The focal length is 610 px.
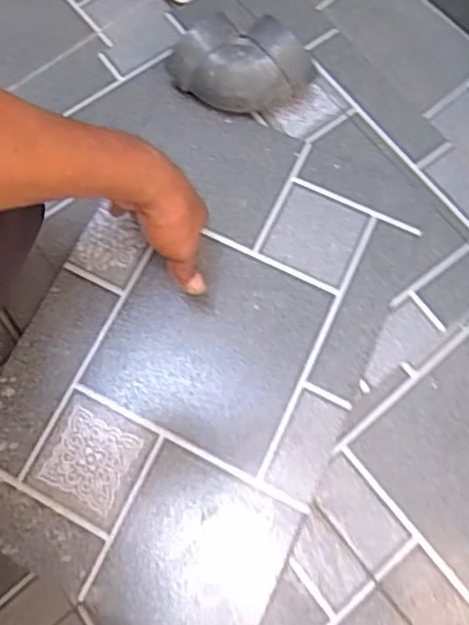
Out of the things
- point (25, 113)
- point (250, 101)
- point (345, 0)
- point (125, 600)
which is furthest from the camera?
point (345, 0)

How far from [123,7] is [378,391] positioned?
555 millimetres

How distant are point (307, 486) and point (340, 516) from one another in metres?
0.040

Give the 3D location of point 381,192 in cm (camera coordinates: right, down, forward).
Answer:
(15.8, -13.0, 65.4)

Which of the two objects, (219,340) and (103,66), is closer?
(219,340)

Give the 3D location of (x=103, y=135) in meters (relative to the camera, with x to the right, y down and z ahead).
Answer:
(-0.096, -0.129, 0.430)

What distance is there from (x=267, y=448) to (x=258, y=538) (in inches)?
2.99

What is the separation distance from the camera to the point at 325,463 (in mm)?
610

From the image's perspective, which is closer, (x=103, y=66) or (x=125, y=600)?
(x=125, y=600)

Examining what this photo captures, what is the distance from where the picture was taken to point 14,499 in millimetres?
592

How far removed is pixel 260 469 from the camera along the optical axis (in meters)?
0.598

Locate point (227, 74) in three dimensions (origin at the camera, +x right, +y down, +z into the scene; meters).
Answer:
(-0.007, -0.253, 0.621)

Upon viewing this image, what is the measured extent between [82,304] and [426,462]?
0.368 meters

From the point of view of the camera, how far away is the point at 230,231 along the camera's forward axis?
646 mm

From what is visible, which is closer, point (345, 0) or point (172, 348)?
point (172, 348)

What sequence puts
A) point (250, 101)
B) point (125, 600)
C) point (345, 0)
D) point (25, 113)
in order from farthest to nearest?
1. point (345, 0)
2. point (250, 101)
3. point (125, 600)
4. point (25, 113)

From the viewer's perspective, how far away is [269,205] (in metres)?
0.653

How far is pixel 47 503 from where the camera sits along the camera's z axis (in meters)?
0.592

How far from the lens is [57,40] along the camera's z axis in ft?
2.402

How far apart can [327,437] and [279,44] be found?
1.320ft

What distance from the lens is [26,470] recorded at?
0.598 meters

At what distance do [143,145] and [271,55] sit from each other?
255 millimetres

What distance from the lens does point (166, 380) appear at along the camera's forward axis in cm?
61.4
